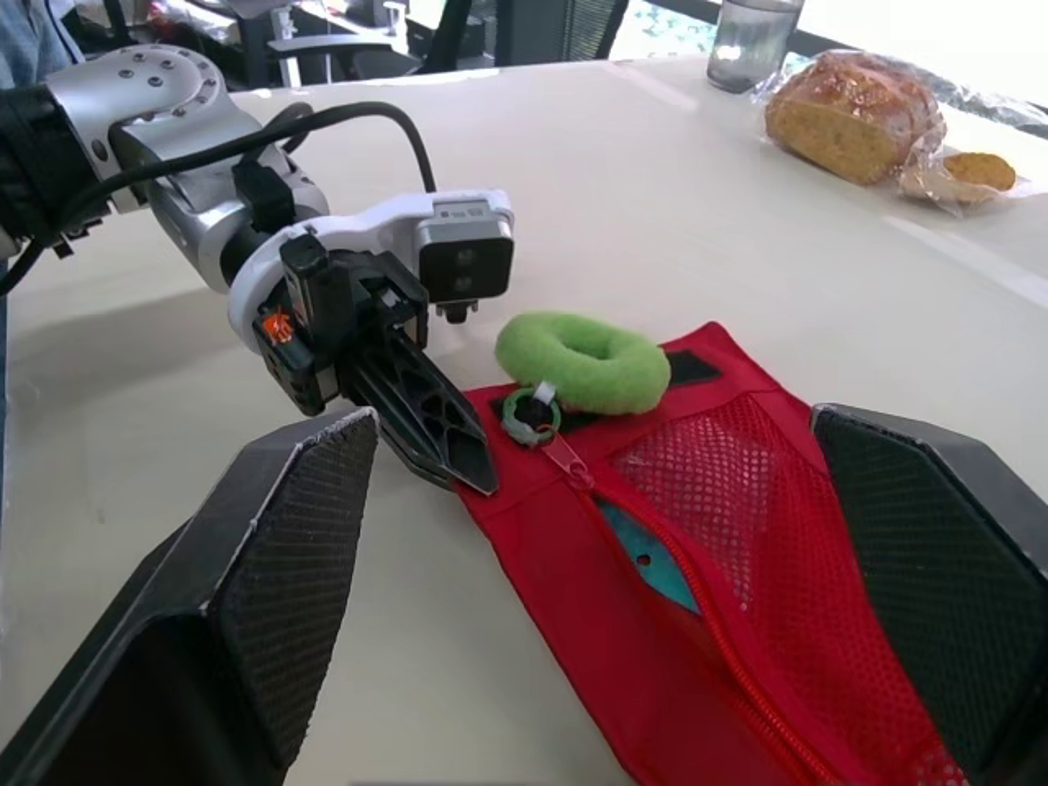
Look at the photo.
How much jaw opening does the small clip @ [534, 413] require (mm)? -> 24 millimeters wide.
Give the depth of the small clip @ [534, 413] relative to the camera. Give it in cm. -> Close to 25.6 centimeters.
